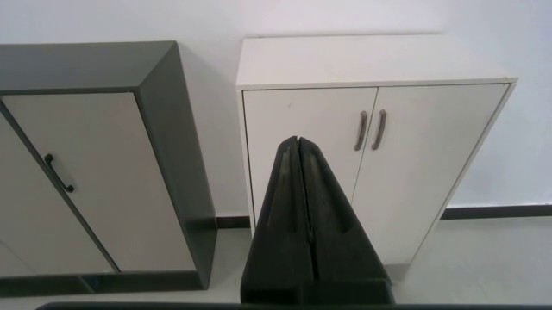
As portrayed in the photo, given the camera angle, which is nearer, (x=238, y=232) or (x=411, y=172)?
(x=411, y=172)

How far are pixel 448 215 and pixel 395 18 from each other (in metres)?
0.856

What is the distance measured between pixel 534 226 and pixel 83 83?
159.2cm

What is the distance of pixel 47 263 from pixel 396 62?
1.087 metres

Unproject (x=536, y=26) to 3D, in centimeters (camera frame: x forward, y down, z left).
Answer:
(73.1, -34.4, -67.7)

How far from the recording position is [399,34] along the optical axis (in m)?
0.725

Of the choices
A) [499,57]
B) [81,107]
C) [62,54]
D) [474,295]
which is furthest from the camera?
[474,295]

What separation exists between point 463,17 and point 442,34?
0.054m

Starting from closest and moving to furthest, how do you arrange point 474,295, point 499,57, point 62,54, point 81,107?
point 81,107 → point 62,54 → point 499,57 → point 474,295

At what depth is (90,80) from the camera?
0.522 m

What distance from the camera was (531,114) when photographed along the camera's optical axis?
909 mm

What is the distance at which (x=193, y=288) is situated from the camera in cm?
97.4

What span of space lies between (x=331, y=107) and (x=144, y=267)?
735 millimetres

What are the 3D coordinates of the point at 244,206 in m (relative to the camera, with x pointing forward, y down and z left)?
(1.108, 0.181, 0.113)

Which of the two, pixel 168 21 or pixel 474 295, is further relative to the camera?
pixel 474 295

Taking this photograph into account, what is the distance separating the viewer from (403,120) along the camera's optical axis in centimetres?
55.1

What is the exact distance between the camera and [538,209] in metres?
1.187

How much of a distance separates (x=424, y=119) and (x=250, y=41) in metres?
0.427

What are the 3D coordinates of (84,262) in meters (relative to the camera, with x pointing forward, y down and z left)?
(0.845, 0.305, 0.562)

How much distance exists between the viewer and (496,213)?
1.182 meters

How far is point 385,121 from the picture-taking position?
0.546 metres

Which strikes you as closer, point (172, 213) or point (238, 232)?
point (172, 213)

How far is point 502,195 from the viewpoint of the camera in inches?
45.41
